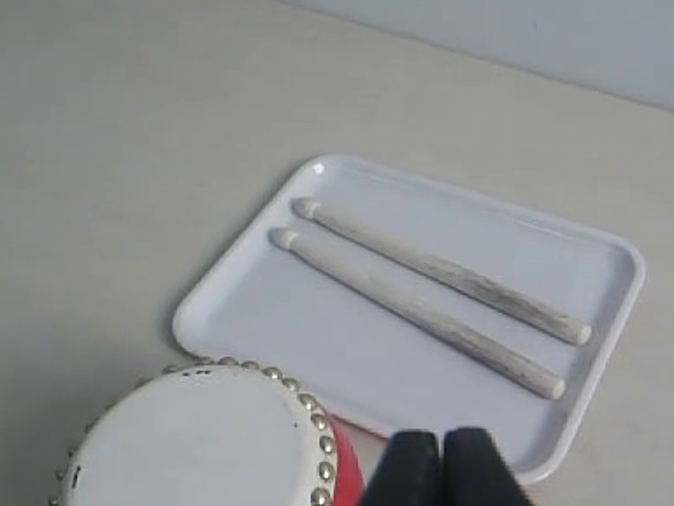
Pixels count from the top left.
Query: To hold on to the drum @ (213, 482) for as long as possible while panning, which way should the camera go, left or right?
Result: left
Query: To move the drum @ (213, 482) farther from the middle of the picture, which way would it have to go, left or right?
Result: left
